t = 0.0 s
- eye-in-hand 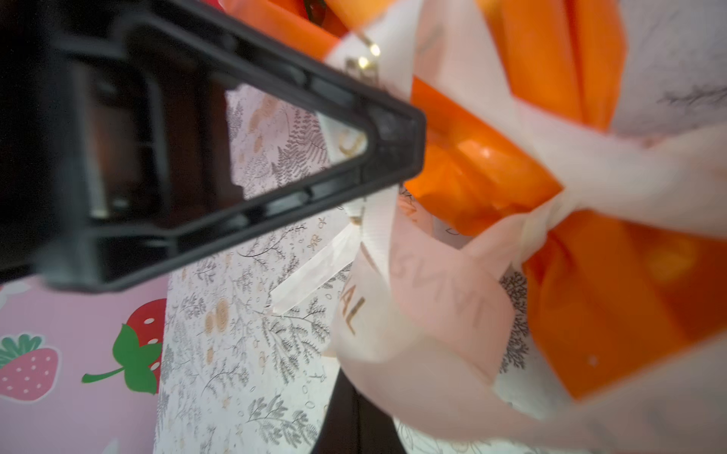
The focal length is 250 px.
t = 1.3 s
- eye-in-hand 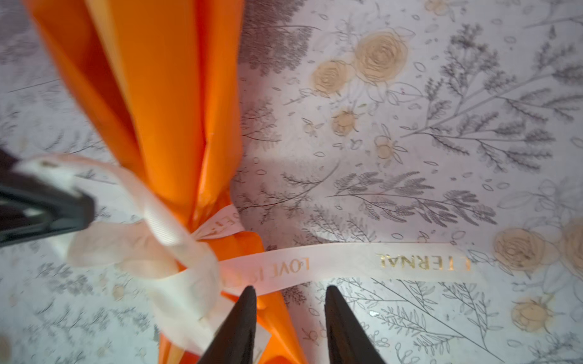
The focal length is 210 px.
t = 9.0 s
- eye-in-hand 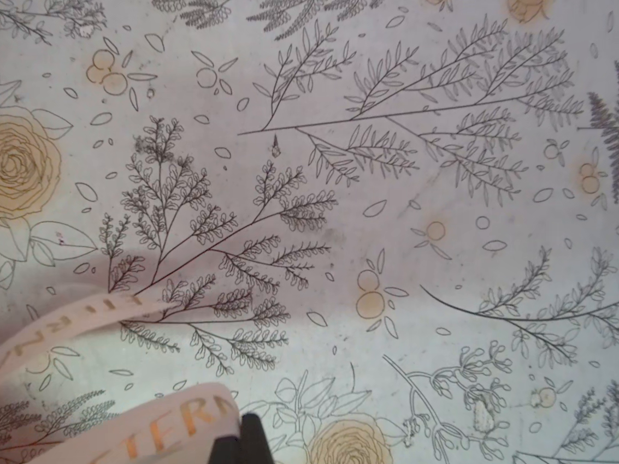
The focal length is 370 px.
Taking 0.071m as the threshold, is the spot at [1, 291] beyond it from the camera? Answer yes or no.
Yes
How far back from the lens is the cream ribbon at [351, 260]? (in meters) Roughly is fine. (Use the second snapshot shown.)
0.17m
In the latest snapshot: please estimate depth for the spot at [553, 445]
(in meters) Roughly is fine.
0.19m
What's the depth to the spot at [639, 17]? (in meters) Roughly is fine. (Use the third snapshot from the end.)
0.11m
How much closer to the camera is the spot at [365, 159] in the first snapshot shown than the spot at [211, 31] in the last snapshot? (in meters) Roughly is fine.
0.08m
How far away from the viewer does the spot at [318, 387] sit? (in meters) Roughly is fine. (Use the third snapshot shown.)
0.16m
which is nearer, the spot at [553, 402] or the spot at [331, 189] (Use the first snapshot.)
The spot at [331, 189]
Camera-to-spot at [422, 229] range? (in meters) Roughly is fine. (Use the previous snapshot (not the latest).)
0.16m
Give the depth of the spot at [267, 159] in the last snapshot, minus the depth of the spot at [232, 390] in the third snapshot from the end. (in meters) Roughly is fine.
-0.13m
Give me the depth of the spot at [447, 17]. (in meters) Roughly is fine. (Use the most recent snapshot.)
0.18m
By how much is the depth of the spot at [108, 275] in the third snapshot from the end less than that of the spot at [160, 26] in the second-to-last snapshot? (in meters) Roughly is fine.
0.05m
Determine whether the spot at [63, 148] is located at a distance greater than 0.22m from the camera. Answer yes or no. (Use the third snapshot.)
No
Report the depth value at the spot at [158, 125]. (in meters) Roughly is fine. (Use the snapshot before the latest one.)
0.11m
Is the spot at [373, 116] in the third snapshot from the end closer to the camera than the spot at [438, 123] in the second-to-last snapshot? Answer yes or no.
Yes
